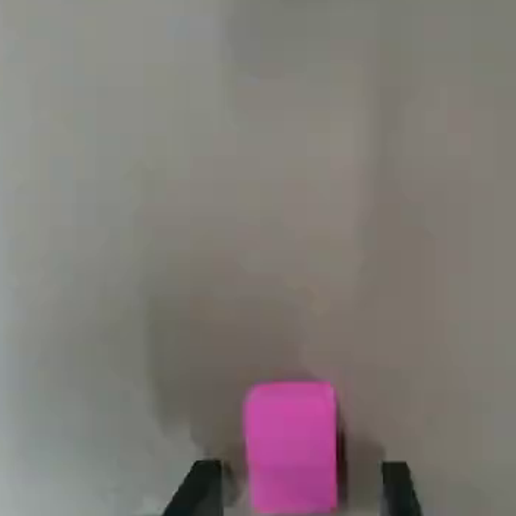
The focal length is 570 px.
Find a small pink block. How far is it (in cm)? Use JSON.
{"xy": [290, 417], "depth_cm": 14.6}
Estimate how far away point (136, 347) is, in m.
0.155
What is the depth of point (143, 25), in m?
0.139
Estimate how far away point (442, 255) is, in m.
0.150
